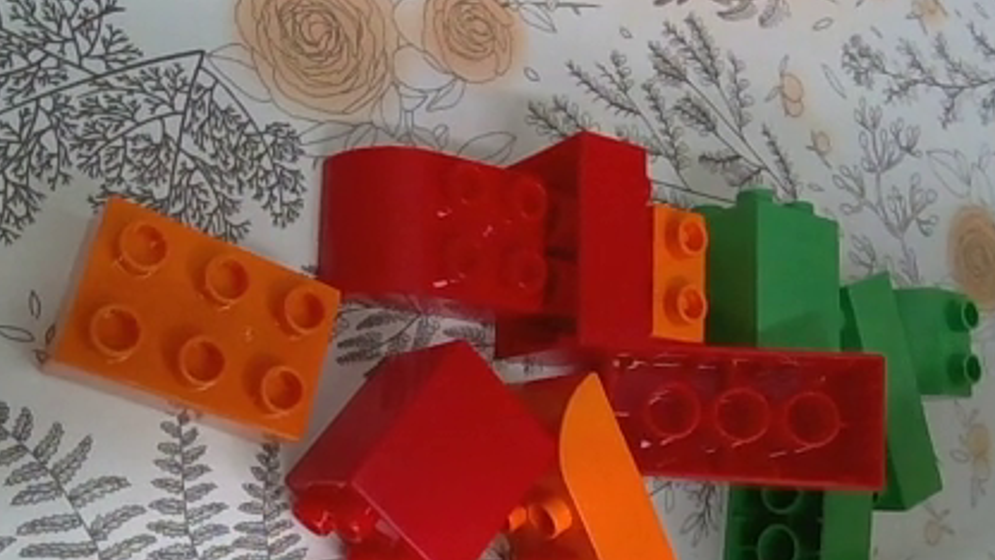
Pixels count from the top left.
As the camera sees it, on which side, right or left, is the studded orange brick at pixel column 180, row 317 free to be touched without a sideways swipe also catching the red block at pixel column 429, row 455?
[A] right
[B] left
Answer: [B]
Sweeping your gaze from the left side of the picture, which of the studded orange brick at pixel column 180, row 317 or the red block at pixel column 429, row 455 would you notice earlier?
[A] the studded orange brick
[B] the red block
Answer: [A]
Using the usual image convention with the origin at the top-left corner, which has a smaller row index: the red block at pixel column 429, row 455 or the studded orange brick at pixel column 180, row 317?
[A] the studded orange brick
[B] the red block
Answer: [A]
